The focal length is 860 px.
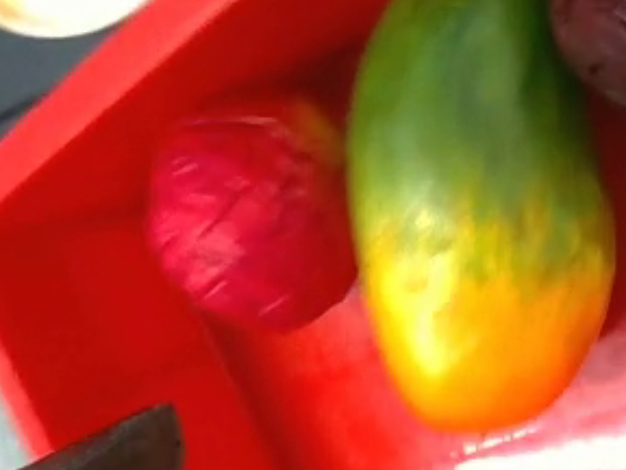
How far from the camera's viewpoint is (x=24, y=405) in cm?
28.3

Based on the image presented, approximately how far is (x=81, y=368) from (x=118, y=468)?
17.6cm

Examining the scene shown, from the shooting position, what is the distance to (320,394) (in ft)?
0.993

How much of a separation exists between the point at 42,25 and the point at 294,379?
0.156 meters

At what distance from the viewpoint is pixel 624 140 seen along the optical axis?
214 mm

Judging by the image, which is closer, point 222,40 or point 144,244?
point 222,40

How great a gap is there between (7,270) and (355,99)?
0.142 meters

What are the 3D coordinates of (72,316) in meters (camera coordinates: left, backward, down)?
(0.079, -0.300, 0.028)

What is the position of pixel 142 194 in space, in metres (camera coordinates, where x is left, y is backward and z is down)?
(0.057, -0.304, -0.013)

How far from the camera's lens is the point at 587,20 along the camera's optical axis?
0.159 metres

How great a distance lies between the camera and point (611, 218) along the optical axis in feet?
0.630

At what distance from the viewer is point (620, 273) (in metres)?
0.222

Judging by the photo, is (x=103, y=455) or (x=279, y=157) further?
(x=279, y=157)

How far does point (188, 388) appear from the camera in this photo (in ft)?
1.038

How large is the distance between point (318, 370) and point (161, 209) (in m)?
0.094

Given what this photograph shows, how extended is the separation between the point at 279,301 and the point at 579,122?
0.093 meters

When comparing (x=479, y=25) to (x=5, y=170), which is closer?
(x=479, y=25)

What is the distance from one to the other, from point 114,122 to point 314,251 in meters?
0.060

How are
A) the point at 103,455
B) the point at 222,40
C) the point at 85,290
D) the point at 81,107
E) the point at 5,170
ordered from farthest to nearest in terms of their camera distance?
1. the point at 85,290
2. the point at 5,170
3. the point at 81,107
4. the point at 222,40
5. the point at 103,455

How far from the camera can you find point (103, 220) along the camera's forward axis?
311mm

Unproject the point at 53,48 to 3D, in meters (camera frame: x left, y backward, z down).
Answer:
(0.097, -0.351, -0.069)

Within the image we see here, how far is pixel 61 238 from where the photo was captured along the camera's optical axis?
0.304 metres

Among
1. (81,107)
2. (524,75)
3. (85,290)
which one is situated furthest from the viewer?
(85,290)
